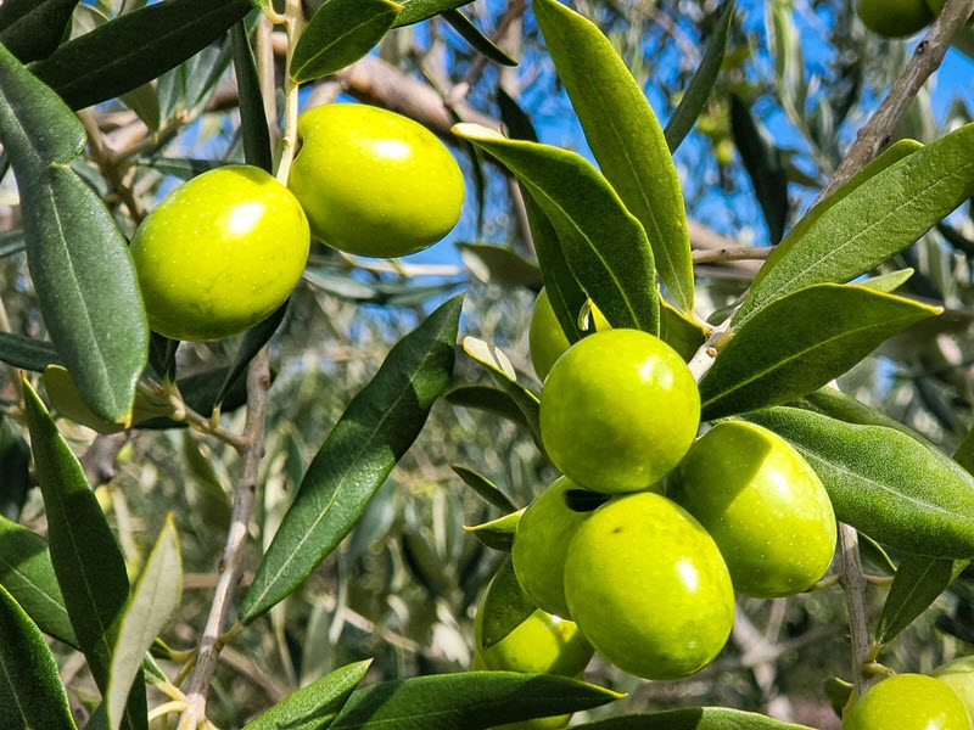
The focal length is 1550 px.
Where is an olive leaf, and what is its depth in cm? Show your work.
Position in the image: (357, 458)
Edges: (247, 621), (462, 297)
Apparent size = √((462 - 247)² + (621 - 297)²) = 389 px
True size ≈ 5.7 cm
Distance from the camera = focal length × true size / apparent size = 1550 × 5.7 / 389 = 22.7 cm
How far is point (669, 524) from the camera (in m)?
0.173
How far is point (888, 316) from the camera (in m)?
0.168
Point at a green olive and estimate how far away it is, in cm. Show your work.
Position in the image: (648, 587)
Edges: (602, 506), (697, 669)
Apparent size = √((697 - 602)² + (669 - 506)²) = 189 px
True size ≈ 2.1 cm
Distance from the camera = focal length × true size / apparent size = 1550 × 2.1 / 189 = 17.2 cm
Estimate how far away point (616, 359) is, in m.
0.171
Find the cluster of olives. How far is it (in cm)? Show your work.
Position in the image: (647, 522)
Edges: (541, 296), (727, 635)
Apparent size = √((727 - 541)² + (635 - 296)²) = 387 px
True size ≈ 4.3 cm
Distance from the camera = focal length × true size / apparent size = 1550 × 4.3 / 387 = 17.2 cm
